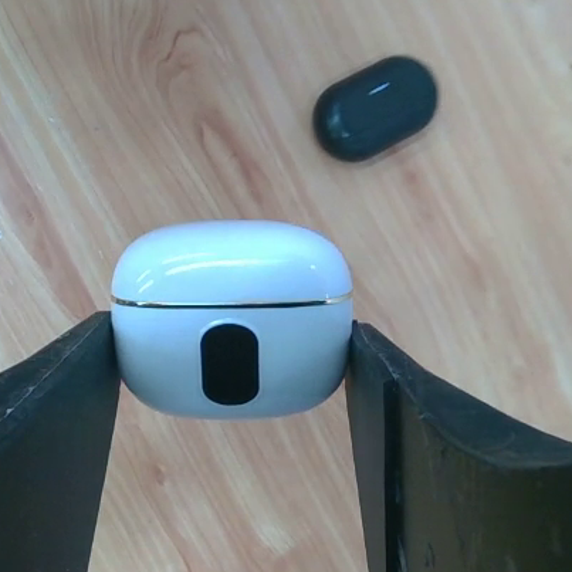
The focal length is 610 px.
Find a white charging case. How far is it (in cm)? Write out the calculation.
Position in the image: (230, 288)
Endpoints: (111, 319), (352, 319)
Size in pixels = 352 − 111 = 241 px
Physical size ≈ 5.1 cm
Distance from the camera = focal length × physical size / size in pixels = 610 × 5.1 / 241 = 12.9 cm
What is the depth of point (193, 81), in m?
0.290
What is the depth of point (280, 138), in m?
0.300
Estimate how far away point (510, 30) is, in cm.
32.8
